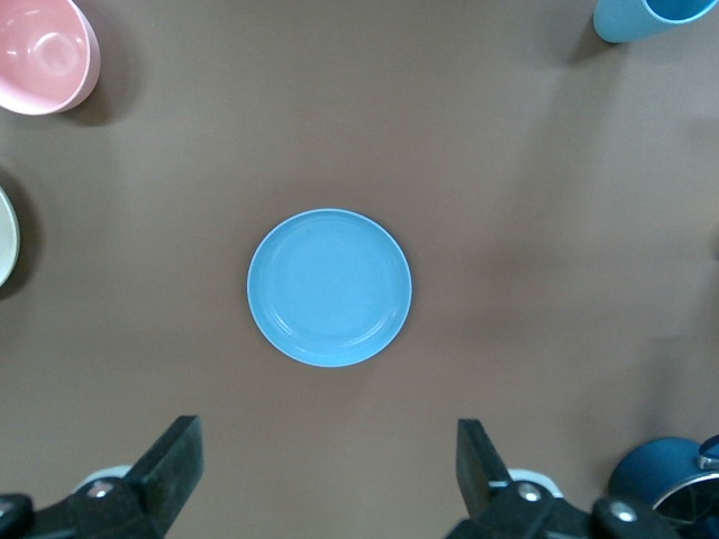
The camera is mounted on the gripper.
pixel (x=174, y=438) range from camera (inches):
5.1
pixel (x=221, y=322) distance from lens (inches):
22.1
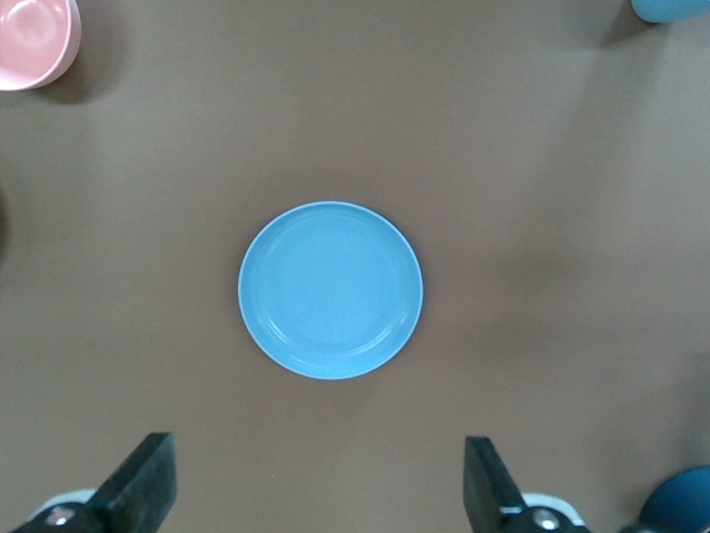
pixel (x=361, y=316) range from camera (inches):
21.8
pixel (x=496, y=532) distance from lens (inches):
4.5
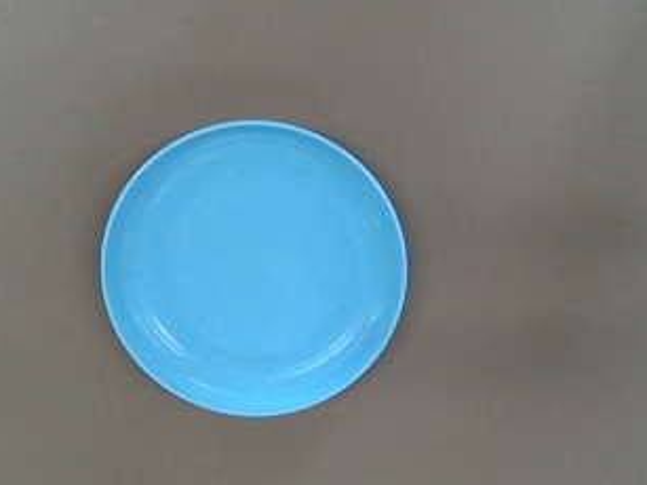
pixel (x=249, y=39) range from camera (inches):
20.4
pixel (x=28, y=95) distance from lens (inches):
20.6
